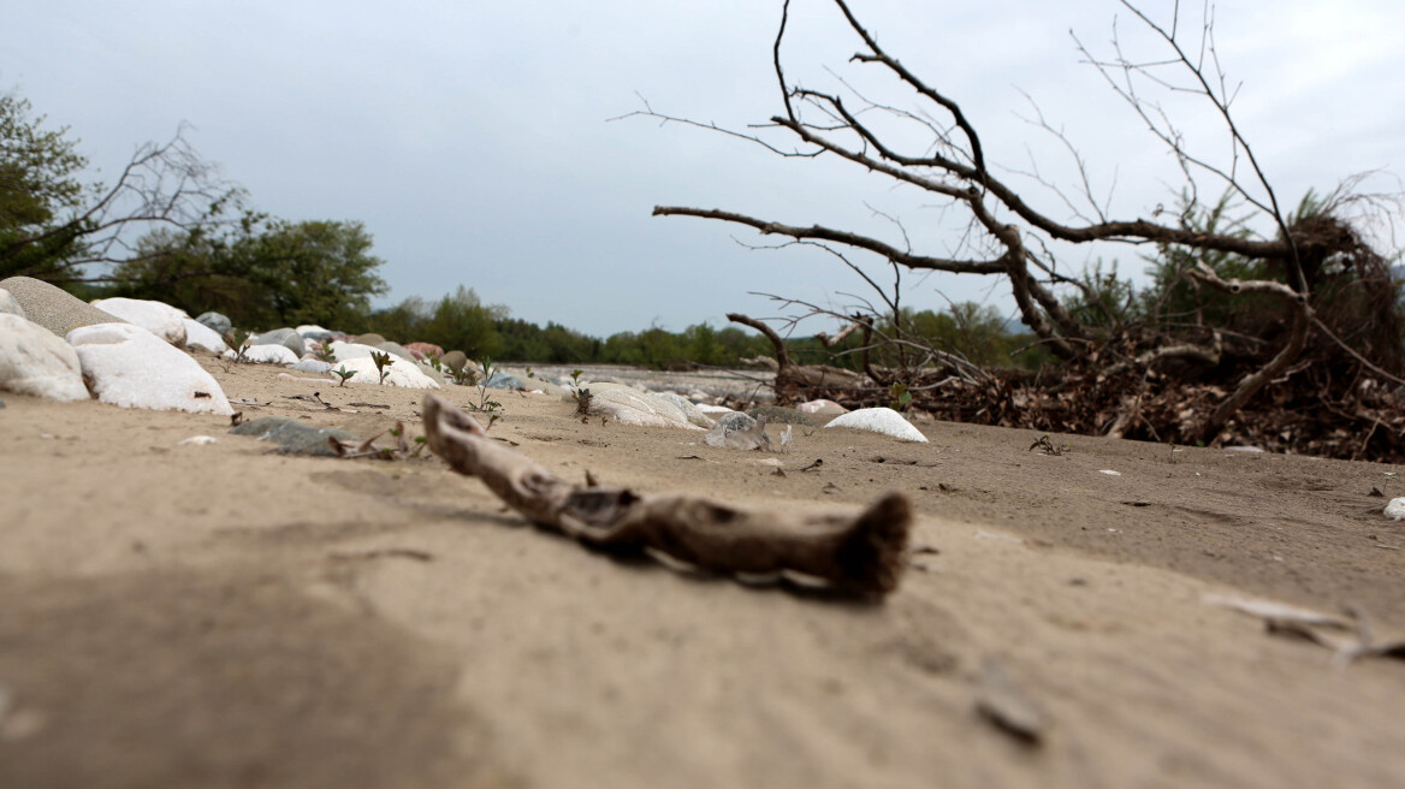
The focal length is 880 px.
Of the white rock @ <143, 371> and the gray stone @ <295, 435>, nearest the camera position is the gray stone.
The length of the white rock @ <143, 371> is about 8.4 in.
